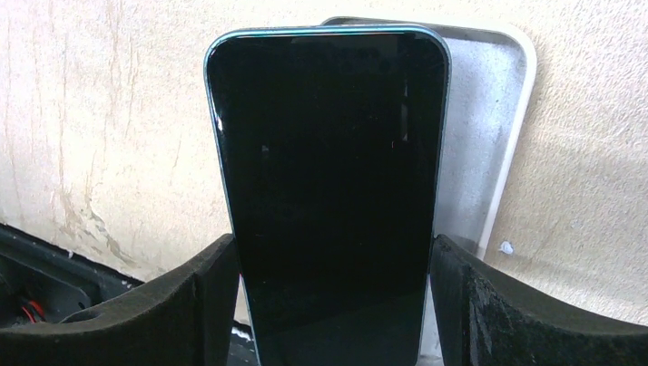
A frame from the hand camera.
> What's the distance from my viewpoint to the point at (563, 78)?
12.1cm
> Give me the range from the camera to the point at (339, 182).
12.7cm
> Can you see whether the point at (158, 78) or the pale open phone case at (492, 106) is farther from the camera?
the point at (158, 78)
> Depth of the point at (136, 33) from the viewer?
18.4cm
